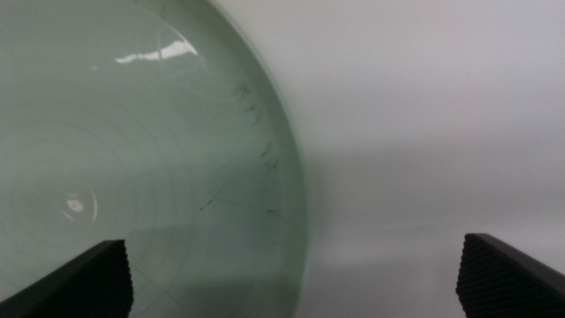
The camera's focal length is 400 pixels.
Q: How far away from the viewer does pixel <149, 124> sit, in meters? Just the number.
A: 0.141
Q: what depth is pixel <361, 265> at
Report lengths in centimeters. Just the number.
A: 14.2
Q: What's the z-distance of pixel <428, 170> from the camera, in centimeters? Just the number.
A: 13.5
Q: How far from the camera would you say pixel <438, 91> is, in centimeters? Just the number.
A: 13.3
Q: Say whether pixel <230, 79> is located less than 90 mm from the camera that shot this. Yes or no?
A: no
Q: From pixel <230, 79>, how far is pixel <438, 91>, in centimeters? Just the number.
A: 7.0
